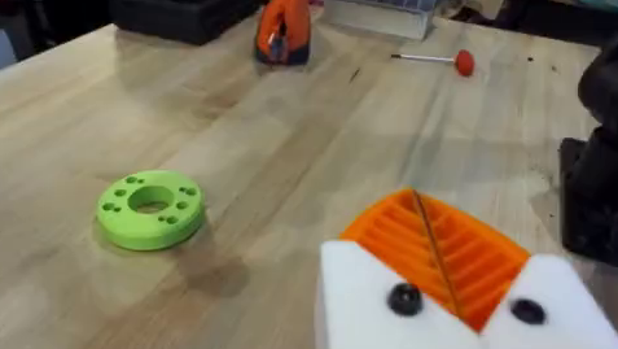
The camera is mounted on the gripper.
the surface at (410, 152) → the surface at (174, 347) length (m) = 0.331
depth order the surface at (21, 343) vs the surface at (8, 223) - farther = surface at (8, 223)
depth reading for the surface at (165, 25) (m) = 0.730
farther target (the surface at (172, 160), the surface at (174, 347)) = surface at (172, 160)
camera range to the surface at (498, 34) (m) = 0.881
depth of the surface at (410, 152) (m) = 0.532
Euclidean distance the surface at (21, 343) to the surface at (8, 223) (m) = 0.130
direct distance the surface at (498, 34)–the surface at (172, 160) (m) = 0.672
